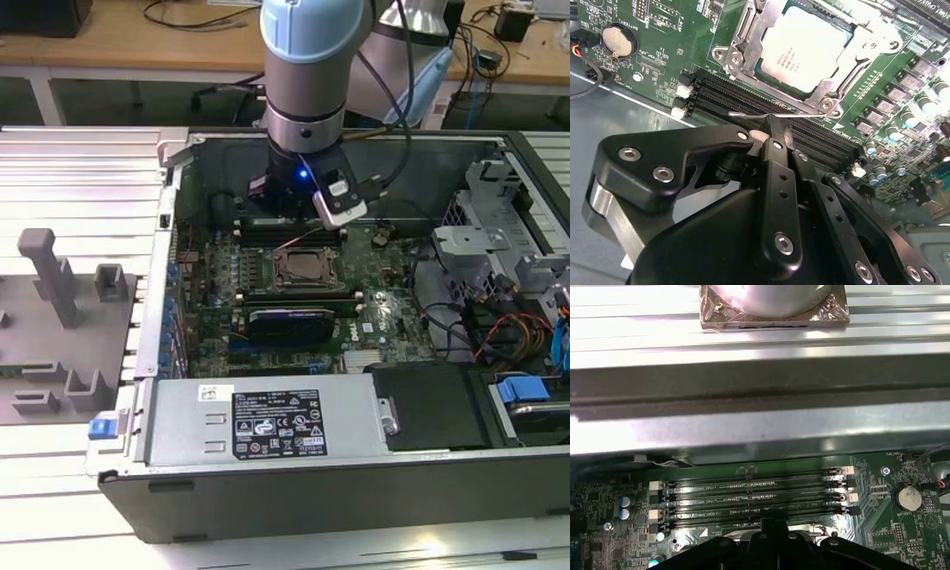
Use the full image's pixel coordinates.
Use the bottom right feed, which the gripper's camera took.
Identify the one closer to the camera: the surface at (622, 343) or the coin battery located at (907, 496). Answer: the coin battery located at (907, 496)
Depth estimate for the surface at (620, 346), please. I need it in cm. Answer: 23.7 centimeters
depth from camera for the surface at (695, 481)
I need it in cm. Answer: 19.3 centimeters
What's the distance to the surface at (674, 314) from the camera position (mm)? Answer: 252 millimeters
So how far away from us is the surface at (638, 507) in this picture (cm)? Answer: 18.8 centimeters
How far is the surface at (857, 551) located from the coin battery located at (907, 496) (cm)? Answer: 12.3 centimeters
